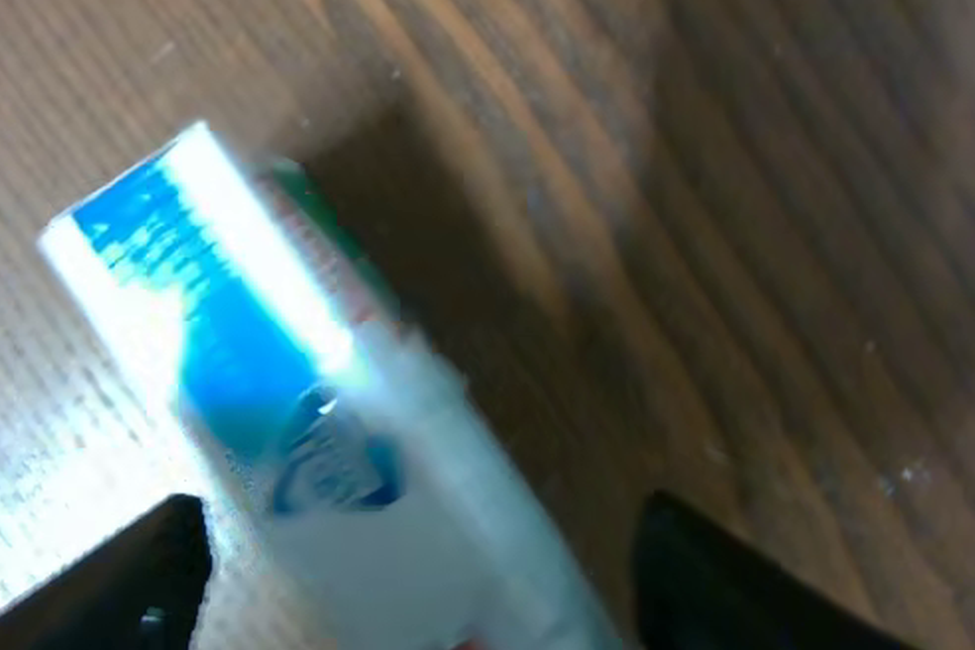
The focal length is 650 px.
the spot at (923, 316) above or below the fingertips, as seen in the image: Above.
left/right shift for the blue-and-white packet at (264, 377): Left by 1.5cm.
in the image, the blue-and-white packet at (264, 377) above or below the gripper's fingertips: Above.
